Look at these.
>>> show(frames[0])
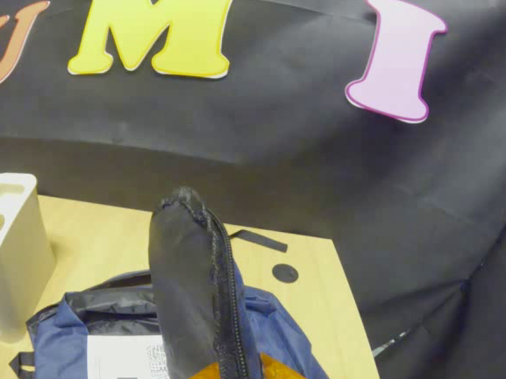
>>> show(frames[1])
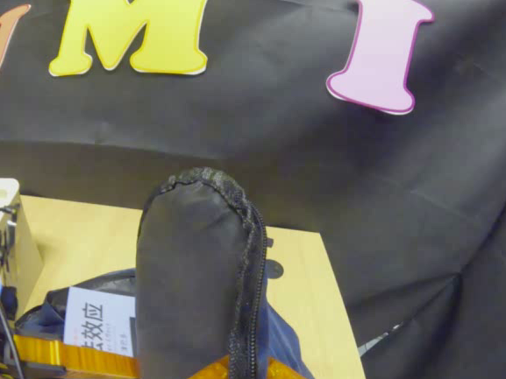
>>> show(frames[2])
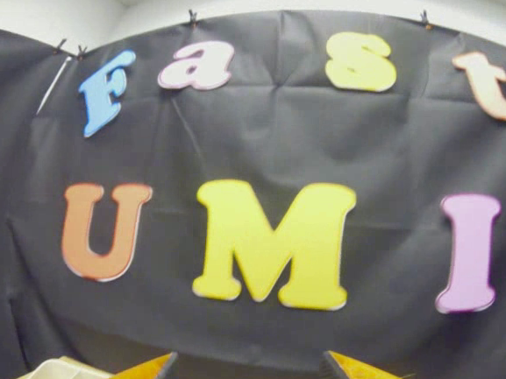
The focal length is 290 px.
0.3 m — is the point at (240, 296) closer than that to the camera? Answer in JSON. {"result": false}
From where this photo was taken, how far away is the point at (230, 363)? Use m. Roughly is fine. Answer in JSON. {"result_m": 0.56}
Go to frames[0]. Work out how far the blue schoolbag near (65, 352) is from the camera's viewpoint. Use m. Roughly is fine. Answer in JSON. {"result_m": 0.26}
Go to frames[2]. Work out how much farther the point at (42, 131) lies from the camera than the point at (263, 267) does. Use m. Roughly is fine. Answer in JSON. {"result_m": 0.11}
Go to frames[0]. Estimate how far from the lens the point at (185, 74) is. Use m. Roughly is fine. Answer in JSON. {"result_m": 0.53}
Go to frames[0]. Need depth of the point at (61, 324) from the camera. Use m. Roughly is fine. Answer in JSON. {"result_m": 0.29}
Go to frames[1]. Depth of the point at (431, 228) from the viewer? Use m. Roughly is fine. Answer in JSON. {"result_m": 0.63}
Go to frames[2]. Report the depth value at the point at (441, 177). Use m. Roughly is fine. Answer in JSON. {"result_m": 0.59}
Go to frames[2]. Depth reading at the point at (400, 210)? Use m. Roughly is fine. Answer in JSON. {"result_m": 0.59}
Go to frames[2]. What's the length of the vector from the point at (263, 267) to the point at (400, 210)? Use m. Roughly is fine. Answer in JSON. {"result_m": 0.34}
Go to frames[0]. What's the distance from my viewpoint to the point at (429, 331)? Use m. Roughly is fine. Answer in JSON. {"result_m": 0.73}
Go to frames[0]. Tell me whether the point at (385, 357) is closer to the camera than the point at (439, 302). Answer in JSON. {"result": false}
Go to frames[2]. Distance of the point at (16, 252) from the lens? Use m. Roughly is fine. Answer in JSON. {"result_m": 0.62}
